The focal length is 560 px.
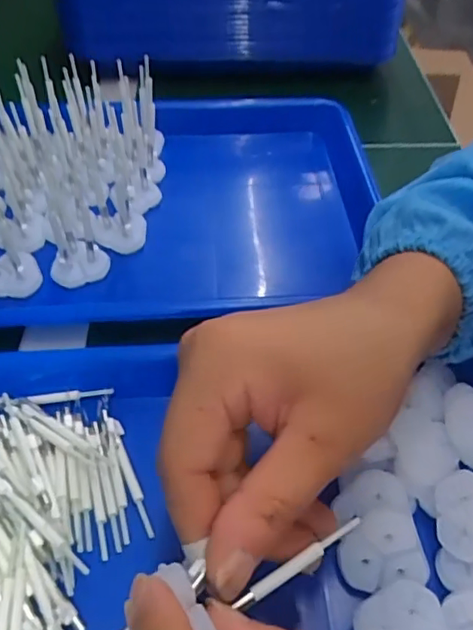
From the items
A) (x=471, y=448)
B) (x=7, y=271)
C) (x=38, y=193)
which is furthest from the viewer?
(x=38, y=193)

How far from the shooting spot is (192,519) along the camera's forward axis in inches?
7.63

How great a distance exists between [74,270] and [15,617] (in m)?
0.205

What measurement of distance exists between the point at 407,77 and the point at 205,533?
0.563 metres

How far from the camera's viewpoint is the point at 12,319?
327 millimetres

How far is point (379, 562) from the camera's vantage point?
0.244m

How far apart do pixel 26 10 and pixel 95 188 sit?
67.6cm

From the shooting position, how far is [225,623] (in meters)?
0.169

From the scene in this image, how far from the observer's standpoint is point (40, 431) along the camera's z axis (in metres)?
0.289

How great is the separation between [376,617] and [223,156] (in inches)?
15.23

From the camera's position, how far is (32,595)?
24.1 centimetres

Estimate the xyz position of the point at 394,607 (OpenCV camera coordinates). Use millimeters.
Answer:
(64, 119, 228)

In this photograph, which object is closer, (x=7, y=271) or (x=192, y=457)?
(x=192, y=457)

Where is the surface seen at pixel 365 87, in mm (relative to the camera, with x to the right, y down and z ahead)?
(140, -248, 610)

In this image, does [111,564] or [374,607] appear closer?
[374,607]

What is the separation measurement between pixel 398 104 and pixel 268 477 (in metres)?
0.537

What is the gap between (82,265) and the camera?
37.1cm

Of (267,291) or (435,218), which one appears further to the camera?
(267,291)

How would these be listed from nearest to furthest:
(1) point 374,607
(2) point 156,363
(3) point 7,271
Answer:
(1) point 374,607
(2) point 156,363
(3) point 7,271

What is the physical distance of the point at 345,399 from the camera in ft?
0.690

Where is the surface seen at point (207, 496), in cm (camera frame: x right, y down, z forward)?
(-1.0, 6.3, 19.5)

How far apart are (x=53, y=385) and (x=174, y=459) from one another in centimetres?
14.6

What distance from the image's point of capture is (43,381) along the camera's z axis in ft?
1.024
